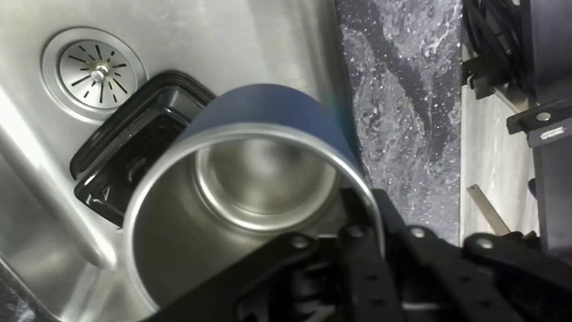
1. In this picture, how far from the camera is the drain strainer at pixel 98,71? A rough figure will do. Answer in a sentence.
The depth of the drain strainer at pixel 98,71 is 45 centimeters.
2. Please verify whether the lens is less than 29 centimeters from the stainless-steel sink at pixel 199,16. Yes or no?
no
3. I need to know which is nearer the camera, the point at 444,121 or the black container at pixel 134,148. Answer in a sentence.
The nearer to the camera, of the point at 444,121 and the black container at pixel 134,148, is the point at 444,121.
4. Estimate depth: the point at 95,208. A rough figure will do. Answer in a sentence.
The camera is separated from the point at 95,208 by 51 centimeters.
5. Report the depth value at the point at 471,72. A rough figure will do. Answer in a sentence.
The distance from the camera to the point at 471,72 is 39 centimeters.
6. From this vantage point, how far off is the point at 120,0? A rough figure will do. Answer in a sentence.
The distance between the lens and the point at 120,0 is 41 centimeters.
